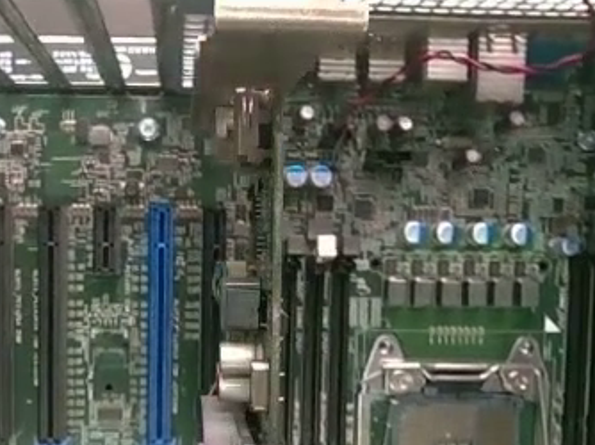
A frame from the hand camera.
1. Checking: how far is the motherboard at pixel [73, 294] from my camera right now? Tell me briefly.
Approximately 25.9 cm.
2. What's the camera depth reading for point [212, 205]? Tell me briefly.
Estimated at 26.9 cm.
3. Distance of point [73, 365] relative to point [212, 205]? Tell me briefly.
roughly 8.2 cm
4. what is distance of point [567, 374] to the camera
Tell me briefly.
About 28.7 cm from the camera.
